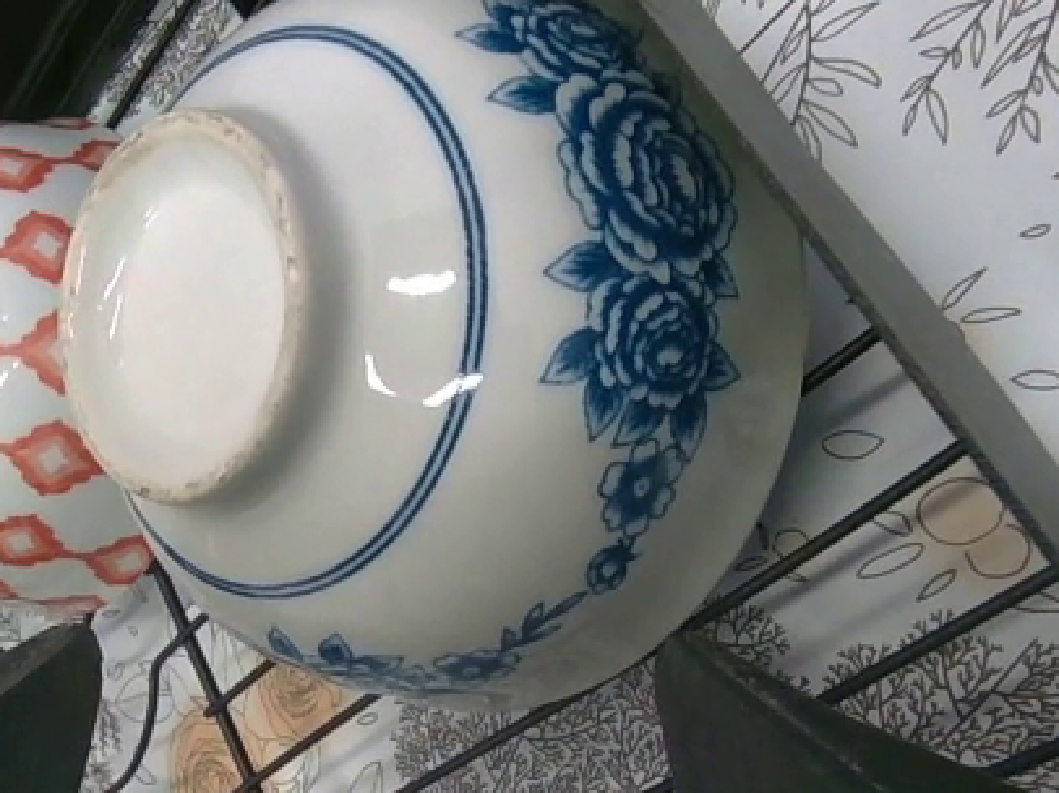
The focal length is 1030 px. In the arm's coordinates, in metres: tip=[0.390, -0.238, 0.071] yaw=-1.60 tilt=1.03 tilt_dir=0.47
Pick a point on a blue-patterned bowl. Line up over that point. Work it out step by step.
Blue-patterned bowl: pixel (436, 311)
Going straight down, the gripper lands at: (374, 654)
Offset right in the image ≈ 0.029 m
Offset up in the image ≈ 0.043 m
Image right, in the arm's axes = (cos(yaw), sin(yaw)) = (cos(-1.60), sin(-1.60)) = (-0.029, -1.000)
Image up, in the arm's axes = (-sin(yaw), cos(yaw)) = (1.000, -0.029)
Move = offset right × image right + offset up × image up = 0.029 × (-0.029, -1.000) + 0.043 × (1.000, -0.029) = (0.042, -0.030) m
Goal = tip + move = (0.390, -0.238) + (0.042, -0.030) = (0.432, -0.268) m
Length of the move = √(0.042² + (-0.030)²) = 0.052 m
Lined up before the move (within 0.02 m)? 0.052 ≥ 0.02, so no
